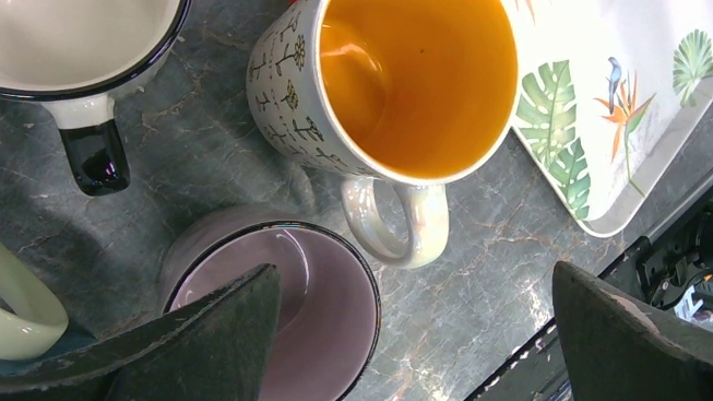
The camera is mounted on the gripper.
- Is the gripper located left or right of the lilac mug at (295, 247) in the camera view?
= right
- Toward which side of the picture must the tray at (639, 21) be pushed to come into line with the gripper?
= left
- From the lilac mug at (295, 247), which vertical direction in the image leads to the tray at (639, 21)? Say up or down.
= up
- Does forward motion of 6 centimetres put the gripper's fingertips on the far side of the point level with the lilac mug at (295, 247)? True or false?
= False
